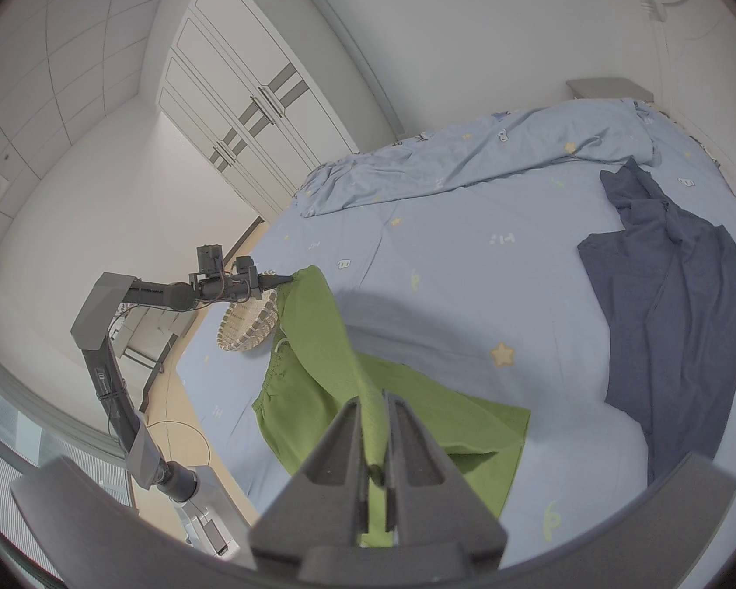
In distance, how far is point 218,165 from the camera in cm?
172.7

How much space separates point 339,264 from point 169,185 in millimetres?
3094

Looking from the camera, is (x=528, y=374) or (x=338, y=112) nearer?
(x=528, y=374)

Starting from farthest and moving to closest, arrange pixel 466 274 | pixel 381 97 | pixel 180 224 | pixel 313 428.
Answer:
1. pixel 180 224
2. pixel 381 97
3. pixel 466 274
4. pixel 313 428

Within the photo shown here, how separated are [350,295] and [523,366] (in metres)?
0.387

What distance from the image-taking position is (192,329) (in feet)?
8.054

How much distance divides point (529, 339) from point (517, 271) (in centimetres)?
12.8

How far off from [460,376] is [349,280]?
14.18 inches

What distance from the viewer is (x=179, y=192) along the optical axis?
87.16 inches

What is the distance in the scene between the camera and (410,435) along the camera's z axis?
0.217ft

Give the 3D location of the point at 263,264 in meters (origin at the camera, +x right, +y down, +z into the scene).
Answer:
(-0.472, -0.133, 0.965)

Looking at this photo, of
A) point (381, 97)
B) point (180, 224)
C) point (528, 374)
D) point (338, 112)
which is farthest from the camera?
point (180, 224)

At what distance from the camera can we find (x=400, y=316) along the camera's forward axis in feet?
1.421

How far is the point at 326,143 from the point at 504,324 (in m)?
1.406

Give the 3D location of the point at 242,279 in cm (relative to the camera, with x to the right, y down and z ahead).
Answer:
(-27.3, -3.1, 45.1)

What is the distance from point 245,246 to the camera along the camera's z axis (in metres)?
3.110

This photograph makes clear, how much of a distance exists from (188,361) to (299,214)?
2.956 feet

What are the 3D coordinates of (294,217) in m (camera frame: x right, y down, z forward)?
(-0.387, -0.398, 1.116)

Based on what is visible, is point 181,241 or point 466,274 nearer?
point 466,274

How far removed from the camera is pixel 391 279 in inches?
19.88

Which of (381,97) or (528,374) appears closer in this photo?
(528,374)

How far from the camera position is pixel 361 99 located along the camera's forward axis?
1.149 m

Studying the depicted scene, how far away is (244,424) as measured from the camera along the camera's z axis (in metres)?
0.468
